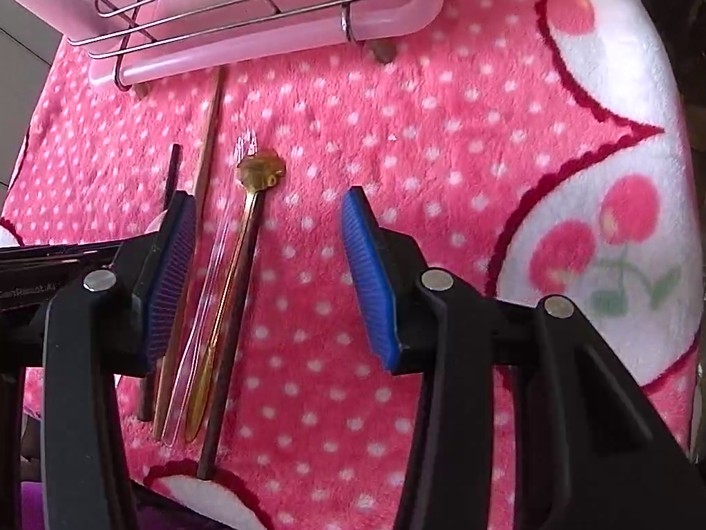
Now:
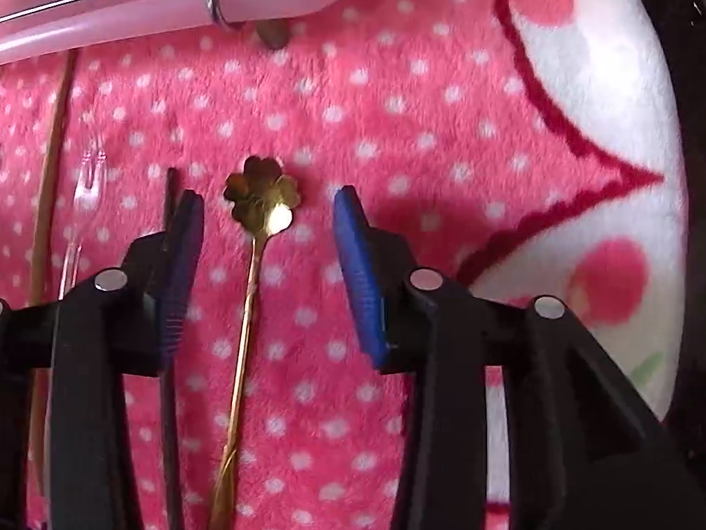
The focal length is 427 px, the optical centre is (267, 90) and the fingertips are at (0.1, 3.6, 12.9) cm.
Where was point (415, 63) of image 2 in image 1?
[484, 66]
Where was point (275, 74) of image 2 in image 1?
[386, 79]
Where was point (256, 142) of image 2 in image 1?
[375, 125]
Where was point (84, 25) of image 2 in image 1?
[241, 45]
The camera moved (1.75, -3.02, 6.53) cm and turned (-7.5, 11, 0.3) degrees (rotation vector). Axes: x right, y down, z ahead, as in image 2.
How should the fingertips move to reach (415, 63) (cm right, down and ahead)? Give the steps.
Same point in image 1: (484, 66)
Lens distortion: significant, but it mostly cancels in the depth
Without the rotation = (484, 66) rotated by (7.5, -11, -0.3) degrees = (391, 12)
Shift in y = 12 - 63 = -51 px
Pixels from centre = 12 - 90 = -78 px
Depth = (focal length * move down - pixels from centre * move ahead) / shift = (427 * (-3.02) - (-78) * 6.53) / (-51) = (-1289.54 - (-509.34)) / (-51) = -780.2 / (-51) = 15.3 cm
Right of the camera ≈ 5.5 cm
Down from the camera ≈ -1.0 cm
Offset = (right, down, depth) - fingertips = (5.5, -1.0, 15.3) - (0.1, 3.6, 12.9) = (5.4, -4.6, 2.4) cm
Would the fingertips close on that exact spot? no
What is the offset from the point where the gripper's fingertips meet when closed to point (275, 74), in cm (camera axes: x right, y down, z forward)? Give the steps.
Same point in image 1: (386, 79)
Lens distortion: small
Without the rotation = (386, 79) rotated by (7.5, -11, -0.3) degrees = (302, 23)
Shift in y = 23 - 74 = -51 px
Pixels from centre = 23 - 90 = -67 px
Depth = (focal length * move down - pixels from centre * move ahead) / shift = (427 * (-3.02) - (-67) * 6.53) / (-51) = (-1289.54 - (-437.51)) / (-51) = -852.03 / (-51) = 16.7 cm
Right of the camera = (x - centre x) * depth / focal length = (275 - 267) * 16.7 / 427 = 0.3 cm
Down from the camera = (y - centre y) * depth / focal length = (74 - 90) * 16.7 / 427 = -0.6 cm
Offset = (right, down, depth) - fingertips = (0.3, -0.6, 16.7) - (0.1, 3.6, 12.9) = (0.2, -4.2, 3.8) cm
Would the fingertips close on that exact spot? no
